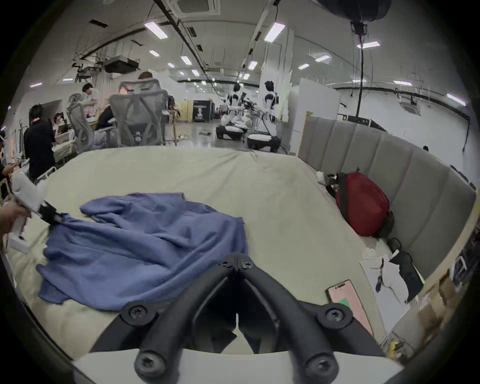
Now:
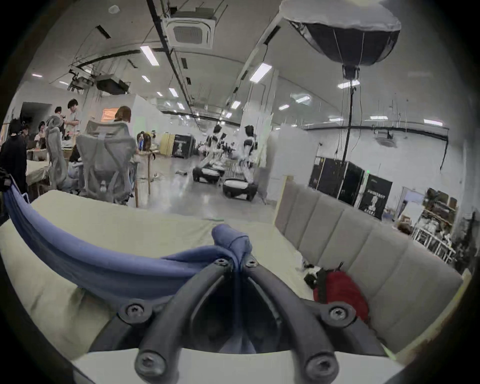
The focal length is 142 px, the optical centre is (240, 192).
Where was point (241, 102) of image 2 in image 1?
[258, 62]
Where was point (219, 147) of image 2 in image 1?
[240, 105]
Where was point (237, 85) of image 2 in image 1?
[252, 46]
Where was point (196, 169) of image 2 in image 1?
[219, 127]
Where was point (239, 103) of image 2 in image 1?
[256, 63]
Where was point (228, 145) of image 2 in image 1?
[249, 100]
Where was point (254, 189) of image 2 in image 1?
[278, 142]
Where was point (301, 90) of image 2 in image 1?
[319, 49]
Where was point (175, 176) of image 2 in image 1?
[199, 136]
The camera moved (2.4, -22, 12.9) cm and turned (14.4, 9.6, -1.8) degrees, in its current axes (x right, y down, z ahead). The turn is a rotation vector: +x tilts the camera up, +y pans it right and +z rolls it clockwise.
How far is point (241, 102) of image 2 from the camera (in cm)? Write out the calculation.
In image 1: (258, 62)
Lens distortion: too large to triangulate
Depth by eye ≈ 583.3 cm
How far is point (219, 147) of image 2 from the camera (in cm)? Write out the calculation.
In image 1: (240, 105)
Lens distortion: too large to triangulate
Depth by eye ≈ 335.4 cm
